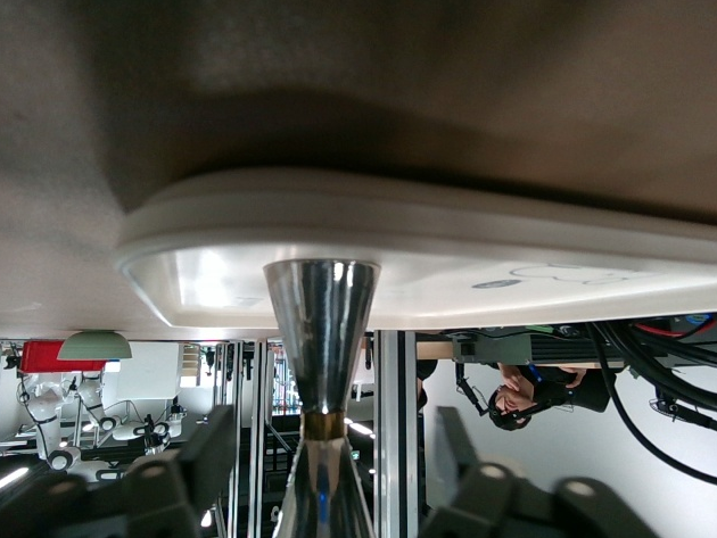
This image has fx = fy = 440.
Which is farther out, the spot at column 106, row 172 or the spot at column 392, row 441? the spot at column 392, row 441
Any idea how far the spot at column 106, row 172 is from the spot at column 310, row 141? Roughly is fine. 4cm
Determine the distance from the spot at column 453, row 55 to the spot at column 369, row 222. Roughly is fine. 3cm
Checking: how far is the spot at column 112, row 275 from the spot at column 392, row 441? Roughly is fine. 37cm
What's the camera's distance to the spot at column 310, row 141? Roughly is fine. 6cm
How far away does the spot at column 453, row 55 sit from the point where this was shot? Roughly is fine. 5cm
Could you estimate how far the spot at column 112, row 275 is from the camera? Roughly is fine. 19cm
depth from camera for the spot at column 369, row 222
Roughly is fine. 7cm
